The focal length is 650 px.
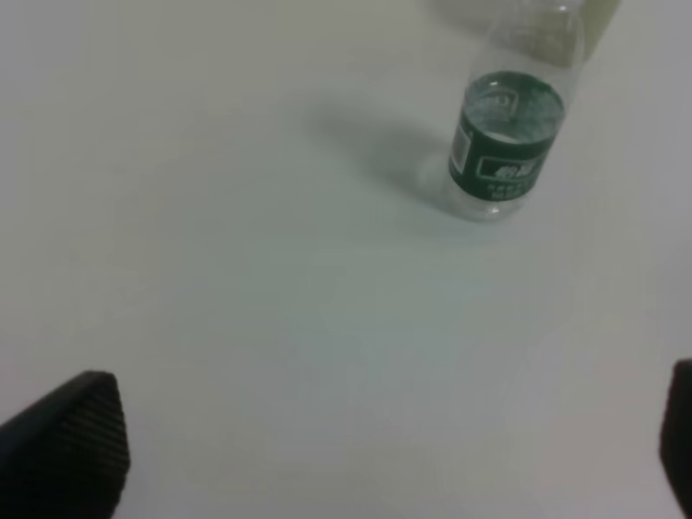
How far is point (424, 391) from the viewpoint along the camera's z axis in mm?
331

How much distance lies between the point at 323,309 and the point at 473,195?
108 millimetres

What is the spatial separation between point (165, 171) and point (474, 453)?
0.813 ft

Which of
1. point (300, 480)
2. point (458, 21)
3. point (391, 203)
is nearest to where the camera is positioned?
point (300, 480)

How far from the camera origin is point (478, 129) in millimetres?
341

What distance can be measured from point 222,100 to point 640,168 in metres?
0.29

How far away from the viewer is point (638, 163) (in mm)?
442

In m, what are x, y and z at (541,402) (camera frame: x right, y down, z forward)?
(0.095, 0.070, 0.333)

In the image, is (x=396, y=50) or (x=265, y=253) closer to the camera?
(x=265, y=253)

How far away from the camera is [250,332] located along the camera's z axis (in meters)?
0.34

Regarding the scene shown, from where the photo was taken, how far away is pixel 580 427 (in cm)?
32.6

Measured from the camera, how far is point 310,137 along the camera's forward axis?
43.7cm

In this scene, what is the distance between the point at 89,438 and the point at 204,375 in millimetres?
220

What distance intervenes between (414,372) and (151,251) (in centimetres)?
16.2

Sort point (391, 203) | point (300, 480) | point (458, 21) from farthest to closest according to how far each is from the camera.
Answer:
point (458, 21) → point (391, 203) → point (300, 480)

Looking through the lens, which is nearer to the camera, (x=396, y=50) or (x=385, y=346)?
(x=385, y=346)

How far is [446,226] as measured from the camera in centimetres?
39.8

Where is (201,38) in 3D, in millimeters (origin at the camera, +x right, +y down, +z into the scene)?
(-112, -168, 493)

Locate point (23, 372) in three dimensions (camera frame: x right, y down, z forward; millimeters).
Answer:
(-160, 53, 322)

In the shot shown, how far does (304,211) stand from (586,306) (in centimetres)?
17.2

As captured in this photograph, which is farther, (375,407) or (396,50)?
(396,50)

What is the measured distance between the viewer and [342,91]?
1.535 ft

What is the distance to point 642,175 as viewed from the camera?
1.428 ft
